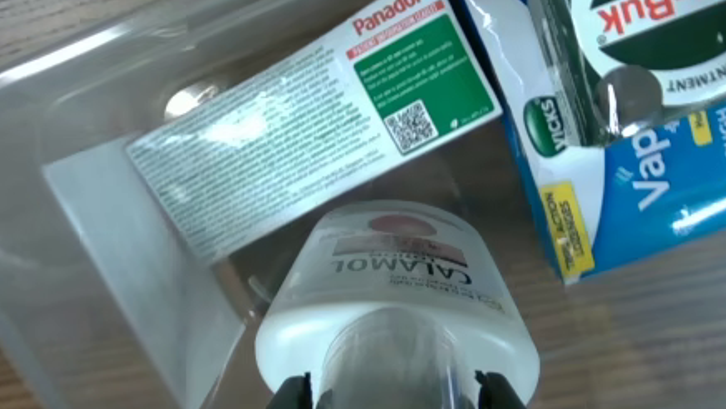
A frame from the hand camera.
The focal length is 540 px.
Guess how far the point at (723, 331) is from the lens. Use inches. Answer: 8.8
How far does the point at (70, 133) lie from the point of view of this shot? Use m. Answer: 0.226
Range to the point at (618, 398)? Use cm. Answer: 23.8
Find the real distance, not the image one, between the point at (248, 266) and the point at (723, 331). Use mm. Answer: 210
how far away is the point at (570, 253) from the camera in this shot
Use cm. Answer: 17.8
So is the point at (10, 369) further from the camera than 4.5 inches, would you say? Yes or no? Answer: Yes.
